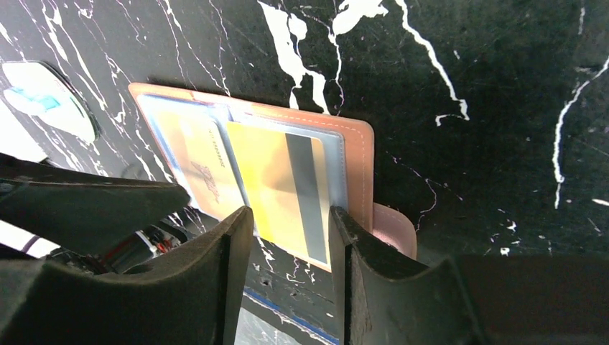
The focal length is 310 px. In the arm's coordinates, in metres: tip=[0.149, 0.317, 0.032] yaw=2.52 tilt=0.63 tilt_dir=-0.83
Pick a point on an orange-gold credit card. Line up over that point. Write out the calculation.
Orange-gold credit card: pixel (182, 126)
Going straight down, the gripper lands at: (301, 198)
Error right in the image: about -0.076 m
Error up in the image: about 0.017 m
Image right, in the arm's axes = (cos(yaw), sin(yaw)) = (cos(2.52), sin(2.52)) = (-0.813, 0.582)
Image up, in the arm's axes = (-sin(yaw), cos(yaw)) = (-0.582, -0.813)
Move = error right * image right + error up * image up = -0.076 * (-0.813, 0.582) + 0.017 * (-0.582, -0.813) = (0.052, -0.058) m
Target = tip + move = (0.149, 0.317) + (0.052, -0.058) = (0.201, 0.259) m
Distance to move = sqrt(0.052^2 + (-0.058)^2) = 0.078 m
Lined up to begin with (within 0.02 m)? 0.078 >= 0.02, so no
